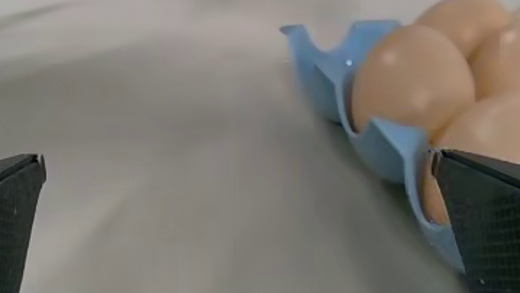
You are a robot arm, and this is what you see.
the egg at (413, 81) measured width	4.0 cm
